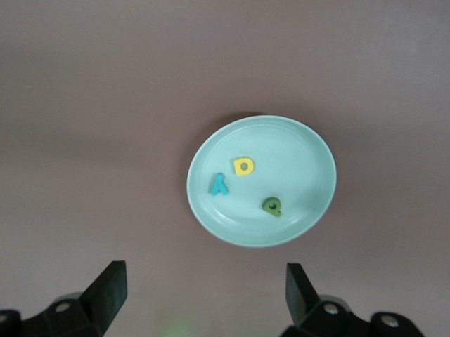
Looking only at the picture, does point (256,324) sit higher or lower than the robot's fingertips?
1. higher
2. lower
2. lower
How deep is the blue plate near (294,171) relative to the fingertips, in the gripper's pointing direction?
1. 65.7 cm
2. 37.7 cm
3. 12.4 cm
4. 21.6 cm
4. 21.6 cm
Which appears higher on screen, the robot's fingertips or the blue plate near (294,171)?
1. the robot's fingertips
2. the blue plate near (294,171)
2. the blue plate near (294,171)
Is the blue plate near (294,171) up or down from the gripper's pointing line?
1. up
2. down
1. up
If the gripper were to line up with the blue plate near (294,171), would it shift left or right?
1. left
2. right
2. right
